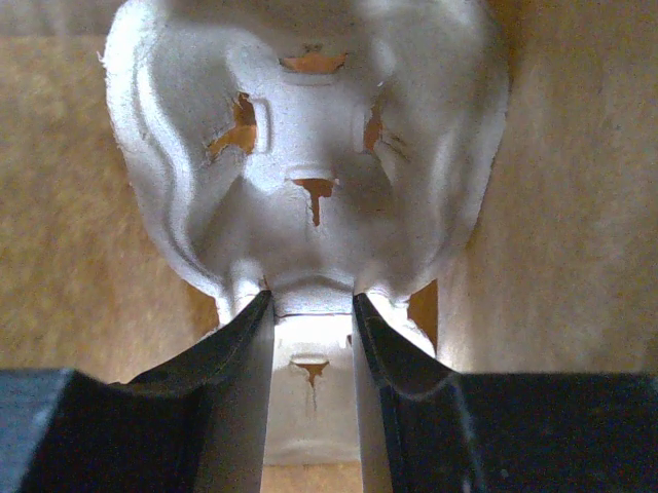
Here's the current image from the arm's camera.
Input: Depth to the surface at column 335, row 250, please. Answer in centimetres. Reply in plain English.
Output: 14.2 cm.
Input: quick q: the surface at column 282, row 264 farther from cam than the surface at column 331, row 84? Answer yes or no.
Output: Yes.
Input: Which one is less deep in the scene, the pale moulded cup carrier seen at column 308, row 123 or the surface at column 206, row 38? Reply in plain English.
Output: It looks like the surface at column 206, row 38 is nearer.
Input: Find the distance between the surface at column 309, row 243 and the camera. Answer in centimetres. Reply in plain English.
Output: Roughly 14.1 cm.
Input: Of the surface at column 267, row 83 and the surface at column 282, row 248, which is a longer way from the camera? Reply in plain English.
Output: The surface at column 282, row 248.
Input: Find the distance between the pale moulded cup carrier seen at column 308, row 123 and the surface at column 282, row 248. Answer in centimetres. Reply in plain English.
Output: roughly 4.3 cm
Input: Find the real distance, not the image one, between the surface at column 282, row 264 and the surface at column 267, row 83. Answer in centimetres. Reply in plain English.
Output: Estimated: 5.9 cm.
